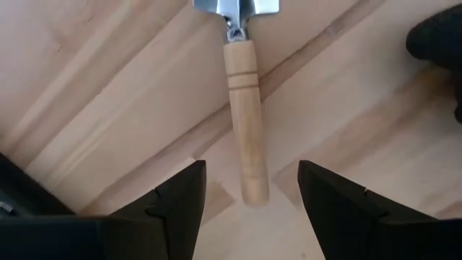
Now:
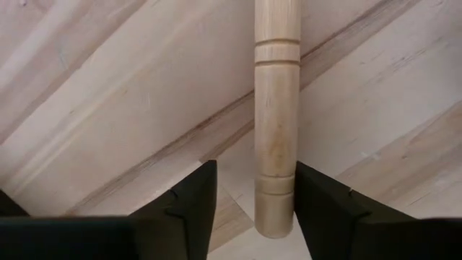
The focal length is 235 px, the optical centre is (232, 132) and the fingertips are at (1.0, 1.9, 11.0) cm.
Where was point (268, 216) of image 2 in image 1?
[249, 192]
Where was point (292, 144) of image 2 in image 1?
[260, 143]
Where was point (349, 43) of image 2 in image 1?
[291, 68]
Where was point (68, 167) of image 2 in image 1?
[94, 164]
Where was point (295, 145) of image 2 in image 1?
[262, 143]
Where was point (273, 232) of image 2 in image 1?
[255, 203]
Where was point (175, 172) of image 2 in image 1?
[174, 165]
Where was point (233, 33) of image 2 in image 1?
[211, 65]
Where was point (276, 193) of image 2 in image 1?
[253, 177]
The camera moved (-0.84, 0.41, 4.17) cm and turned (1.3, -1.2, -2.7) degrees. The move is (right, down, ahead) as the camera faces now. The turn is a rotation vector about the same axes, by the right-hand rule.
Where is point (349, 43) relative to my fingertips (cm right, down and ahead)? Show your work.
Same point in image 1: (291, 68)
Lens distortion: small
Corrected for the turn = (291, 68) rotated by (-1.3, 1.2, 2.7) degrees = (299, 76)
Parallax in x = 299 − 349 = -50 px
Pixels from centre = 299 − 232 = 67 px
Depth = (focal length × move right − pixels from centre × move ahead) ÷ parallax = (235 × (-0.84) − 67 × 4.17) ÷ (-50) = (-197.4 − 279.39) ÷ (-50) = -476.79 ÷ (-50) = 9.5 cm
Right of the camera = (x − centre x) × depth ÷ focal length = (349 − 232) × 9.5 ÷ 235 = 4.7 cm
Down from the camera = (y − centre y) × depth ÷ focal length = (43 − 132) × 9.5 ÷ 235 = -3.6 cm
Offset = (right, down, depth) − fingertips = (4.7, -3.6, 9.5) − (1.0, 1.9, 11.0) = (3.7, -5.5, -1.5) cm
Is that point where the fingertips would close? no
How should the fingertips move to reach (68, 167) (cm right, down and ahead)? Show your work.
Same point in image 1: (94, 164)
Lens distortion: small
Corrected for the turn = (94, 164) rotated by (-1.3, 1.2, 2.7) degrees = (99, 163)
Parallax in x = 99 − 68 = 31 px
Pixels from centre = 99 − 232 = -133 px
Depth = (focal length × move right − pixels from centre × move ahead) ÷ parallax = (235 × (-0.84) − (-133) × 4.17) ÷ 31 = (-197.4 − (-554.61)) ÷ 31 = 357.21 ÷ 31 = 11.5 cm
Right of the camera = (x − centre x) × depth ÷ focal length = (68 − 232) × 11.5 ÷ 235 = -8.0 cm
Down from the camera = (y − centre y) × depth ÷ focal length = (167 − 132) × 11.5 ÷ 235 = 1.7 cm
Offset = (right, down, depth) − fingertips = (-8.0, 1.7, 11.5) − (1.0, 1.9, 11.0) = (-9.0, -0.2, 0.5) cm
Is that point where the fingertips would close? no
